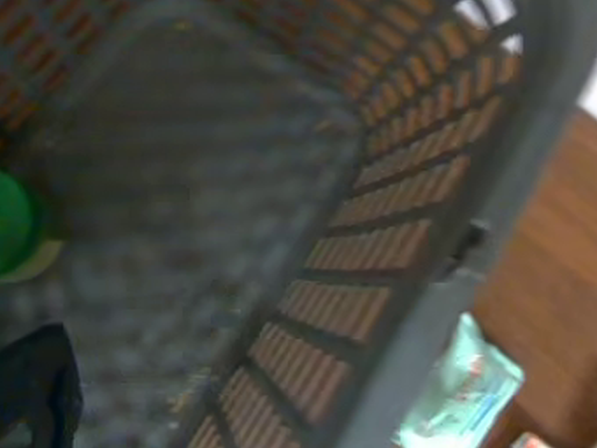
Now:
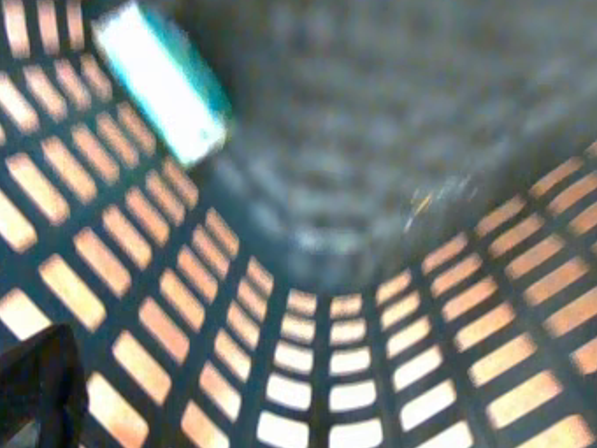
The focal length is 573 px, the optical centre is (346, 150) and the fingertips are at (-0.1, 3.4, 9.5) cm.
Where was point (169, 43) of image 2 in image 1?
out of view
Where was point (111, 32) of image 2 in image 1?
out of view
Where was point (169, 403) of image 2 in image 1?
out of view
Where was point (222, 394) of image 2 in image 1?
out of view
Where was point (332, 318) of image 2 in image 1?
out of view
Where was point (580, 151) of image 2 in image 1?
[273, 312]
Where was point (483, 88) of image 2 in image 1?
[194, 296]
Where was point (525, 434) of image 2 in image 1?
out of view
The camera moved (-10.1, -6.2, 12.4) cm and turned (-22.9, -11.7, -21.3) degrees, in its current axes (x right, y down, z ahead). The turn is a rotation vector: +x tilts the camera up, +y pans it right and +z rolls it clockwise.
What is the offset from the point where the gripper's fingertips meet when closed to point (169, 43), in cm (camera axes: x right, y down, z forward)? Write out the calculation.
In image 1: out of view, so can't triangulate
Depth by eye ~ 26.6 cm
Right of the camera = (x - centre x) * depth / focal length = (169 - 346) * 26.6 / 573 = -8.2 cm
Down from the camera = (y - centre y) * depth / focal length = (43 - 150) * 26.6 / 573 = -5.0 cm
Offset = (right, down, depth) - fingertips = (-8.2, -5.0, 26.6) - (-0.1, 3.4, 9.5) = (-8.1, -8.4, 17.1) cm
Would the fingertips close on that exact spot? no
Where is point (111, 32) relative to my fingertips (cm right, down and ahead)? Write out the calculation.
In image 1: out of view, so can't triangulate
Depth by eye ~ 25.6 cm
Right of the camera = (x - centre x) * depth / focal length = (111 - 346) * 25.6 / 573 = -10.5 cm
Down from the camera = (y - centre y) * depth / focal length = (32 - 150) * 25.6 / 573 = -5.3 cm
Offset = (right, down, depth) - fingertips = (-10.5, -5.3, 25.6) - (-0.1, 3.4, 9.5) = (-10.4, -8.7, 16.1) cm
Would the fingertips close on that exact spot? no
